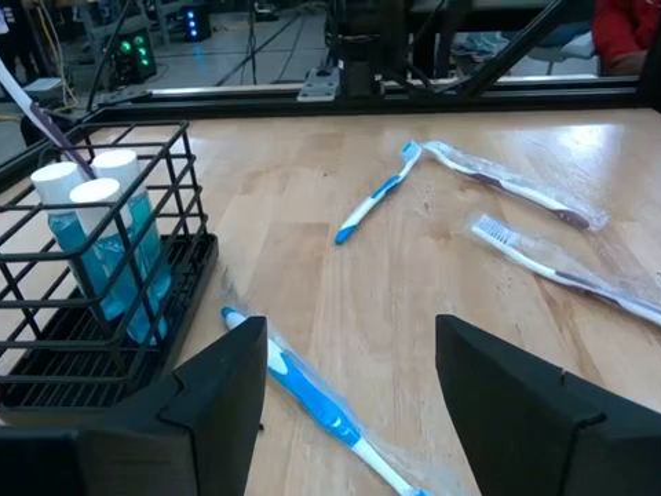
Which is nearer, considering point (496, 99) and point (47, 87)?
point (496, 99)

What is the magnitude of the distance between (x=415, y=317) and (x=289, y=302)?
0.078 metres

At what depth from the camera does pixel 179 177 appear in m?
0.265

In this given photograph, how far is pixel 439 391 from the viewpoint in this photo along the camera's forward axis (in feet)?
0.730

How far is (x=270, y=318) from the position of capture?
0.891 feet

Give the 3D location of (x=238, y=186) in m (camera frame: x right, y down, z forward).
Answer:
(-0.090, -0.059, 0.431)

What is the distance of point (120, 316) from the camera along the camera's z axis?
22.4 centimetres

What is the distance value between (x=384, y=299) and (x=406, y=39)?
0.415 metres

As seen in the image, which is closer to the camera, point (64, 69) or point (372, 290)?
point (372, 290)

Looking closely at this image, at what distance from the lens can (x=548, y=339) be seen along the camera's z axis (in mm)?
250

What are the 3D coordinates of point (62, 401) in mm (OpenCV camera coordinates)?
(-128, 73, 204)

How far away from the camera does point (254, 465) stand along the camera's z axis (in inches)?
7.57

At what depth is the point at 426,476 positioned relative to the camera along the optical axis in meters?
0.187

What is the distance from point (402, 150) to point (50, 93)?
147.73 inches

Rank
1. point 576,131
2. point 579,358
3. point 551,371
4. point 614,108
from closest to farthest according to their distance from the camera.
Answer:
point 551,371, point 579,358, point 576,131, point 614,108

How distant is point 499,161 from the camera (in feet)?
1.484

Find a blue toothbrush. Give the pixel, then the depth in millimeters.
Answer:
(306, 393), 213 millimeters

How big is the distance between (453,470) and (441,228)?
200 mm
